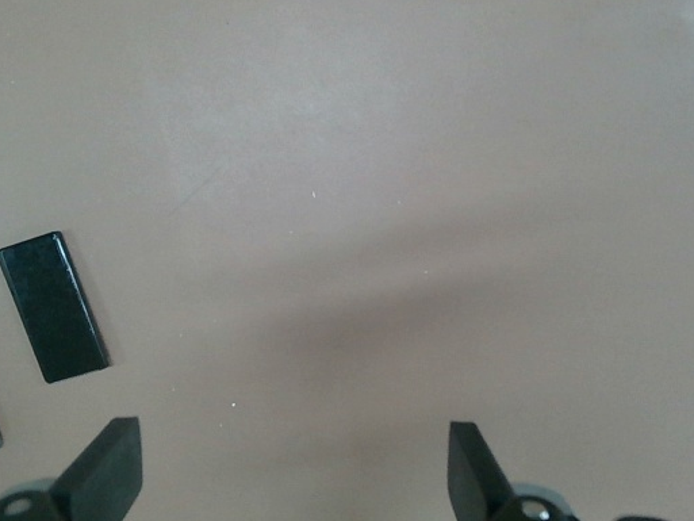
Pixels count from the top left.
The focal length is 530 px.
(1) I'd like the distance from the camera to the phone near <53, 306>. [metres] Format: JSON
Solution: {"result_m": 0.56}
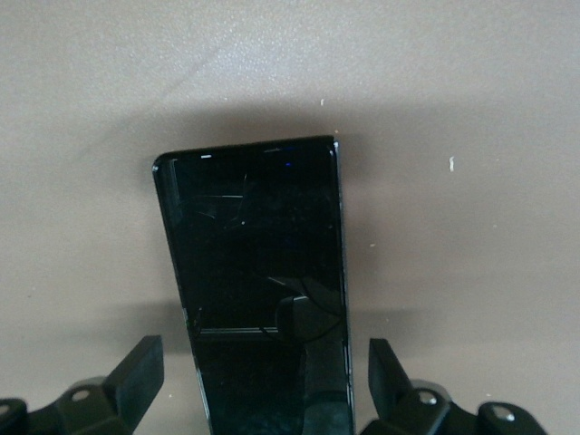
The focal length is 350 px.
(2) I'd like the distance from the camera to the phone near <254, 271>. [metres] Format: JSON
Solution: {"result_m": 0.14}
